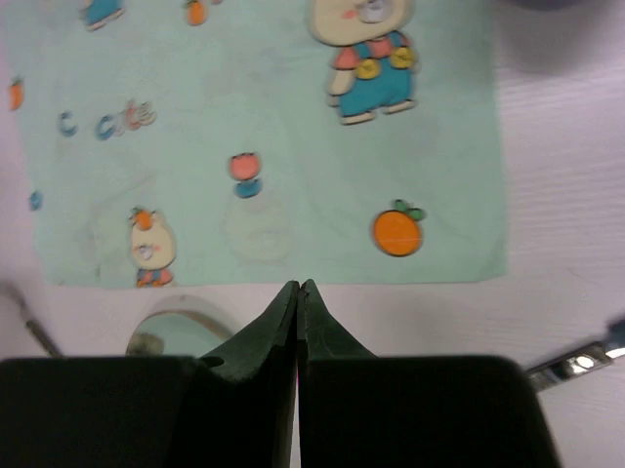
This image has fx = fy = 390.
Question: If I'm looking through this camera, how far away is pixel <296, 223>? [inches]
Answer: approx. 12.3 in

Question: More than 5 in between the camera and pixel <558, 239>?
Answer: yep

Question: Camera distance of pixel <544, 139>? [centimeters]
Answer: approx. 22.2 cm

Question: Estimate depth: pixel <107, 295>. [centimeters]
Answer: approx. 45.6 cm

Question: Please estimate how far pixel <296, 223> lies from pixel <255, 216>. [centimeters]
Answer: approx. 4.1 cm

